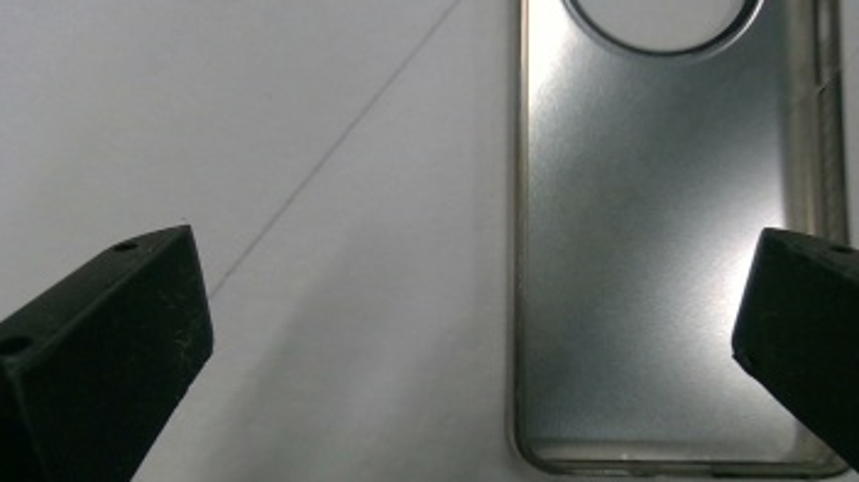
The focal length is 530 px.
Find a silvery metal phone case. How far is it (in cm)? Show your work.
Position in the image: (681, 143)
Edges: (677, 469), (681, 51)
Apparent size = sqrt((681 - 677)^2 + (469 - 51)^2) = 418 px
True size: about 10.7 cm
Distance = focal length * true size / apparent size = 530 * 10.7 / 418 = 13.6 cm
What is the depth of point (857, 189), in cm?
13.6
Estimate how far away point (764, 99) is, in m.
0.138
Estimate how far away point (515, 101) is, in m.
0.137
